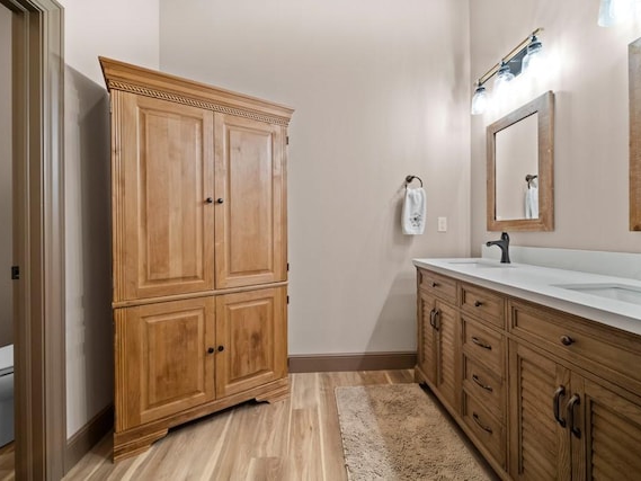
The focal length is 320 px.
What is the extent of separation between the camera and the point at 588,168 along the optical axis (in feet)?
5.01

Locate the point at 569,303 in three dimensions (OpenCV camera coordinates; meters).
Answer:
(0.70, 0.18, 0.92)

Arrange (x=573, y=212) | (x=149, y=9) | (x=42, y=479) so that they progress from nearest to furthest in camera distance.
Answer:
(x=42, y=479)
(x=573, y=212)
(x=149, y=9)

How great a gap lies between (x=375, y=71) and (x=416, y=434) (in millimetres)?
2397

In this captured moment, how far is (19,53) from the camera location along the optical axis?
1.29m

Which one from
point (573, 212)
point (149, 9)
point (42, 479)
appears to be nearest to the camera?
point (42, 479)

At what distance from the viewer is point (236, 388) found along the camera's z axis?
72.4 inches

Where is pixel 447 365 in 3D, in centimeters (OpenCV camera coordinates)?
(69, 69, 177)

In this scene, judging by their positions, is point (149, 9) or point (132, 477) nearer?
point (132, 477)

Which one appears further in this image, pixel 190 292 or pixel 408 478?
pixel 190 292

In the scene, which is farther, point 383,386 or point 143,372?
point 383,386

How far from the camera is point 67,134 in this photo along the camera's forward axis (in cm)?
144

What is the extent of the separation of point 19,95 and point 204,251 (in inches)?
39.4

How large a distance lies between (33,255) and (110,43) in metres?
1.26

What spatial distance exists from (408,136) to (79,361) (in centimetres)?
248

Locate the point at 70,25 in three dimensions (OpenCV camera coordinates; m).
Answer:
(-1.16, -1.00, 1.44)

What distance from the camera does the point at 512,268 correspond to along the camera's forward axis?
67.7 inches

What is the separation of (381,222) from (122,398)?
6.26 feet

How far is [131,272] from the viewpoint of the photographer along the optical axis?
149 cm

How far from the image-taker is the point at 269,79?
2.35 m

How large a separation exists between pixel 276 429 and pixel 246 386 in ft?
0.99

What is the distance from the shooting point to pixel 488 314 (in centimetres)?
136

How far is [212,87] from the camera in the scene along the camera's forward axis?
1.69 metres
